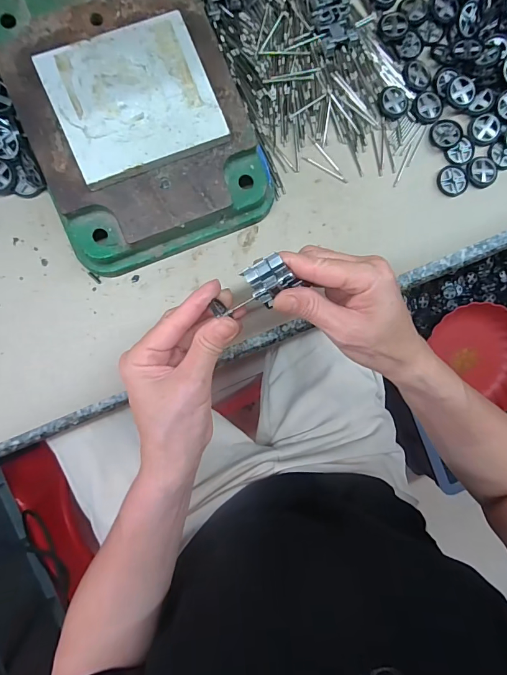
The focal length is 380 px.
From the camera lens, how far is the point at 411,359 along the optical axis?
0.866 ft

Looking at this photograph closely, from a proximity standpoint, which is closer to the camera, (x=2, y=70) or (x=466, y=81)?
(x=2, y=70)

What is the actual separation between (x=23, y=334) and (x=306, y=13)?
355mm

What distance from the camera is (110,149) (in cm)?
26.3

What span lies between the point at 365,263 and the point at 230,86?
0.556ft

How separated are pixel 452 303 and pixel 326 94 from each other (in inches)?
23.24

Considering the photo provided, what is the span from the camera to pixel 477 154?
344 millimetres

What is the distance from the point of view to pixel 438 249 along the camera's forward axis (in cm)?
34.5

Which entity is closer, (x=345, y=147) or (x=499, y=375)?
(x=345, y=147)

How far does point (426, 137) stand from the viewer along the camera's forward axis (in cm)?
34.1

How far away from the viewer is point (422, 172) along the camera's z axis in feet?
1.118

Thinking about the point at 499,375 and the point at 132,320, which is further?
the point at 499,375

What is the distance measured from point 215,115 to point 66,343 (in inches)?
8.13

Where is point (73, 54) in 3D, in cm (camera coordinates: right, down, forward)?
(-12.3, -19.3, 26.2)

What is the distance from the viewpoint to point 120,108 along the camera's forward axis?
0.264m

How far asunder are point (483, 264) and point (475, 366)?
8.64 inches

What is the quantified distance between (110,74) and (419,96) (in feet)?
0.848

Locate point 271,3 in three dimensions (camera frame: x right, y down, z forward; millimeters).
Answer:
(15, -280, 321)

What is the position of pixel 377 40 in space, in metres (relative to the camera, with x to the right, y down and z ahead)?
(0.109, -0.260, 0.335)

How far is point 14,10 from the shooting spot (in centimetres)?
28.3

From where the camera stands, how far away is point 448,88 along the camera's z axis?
1.094 feet

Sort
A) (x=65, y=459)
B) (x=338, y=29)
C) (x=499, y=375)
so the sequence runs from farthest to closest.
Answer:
(x=499, y=375) → (x=65, y=459) → (x=338, y=29)

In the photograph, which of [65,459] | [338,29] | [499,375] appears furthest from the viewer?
[499,375]
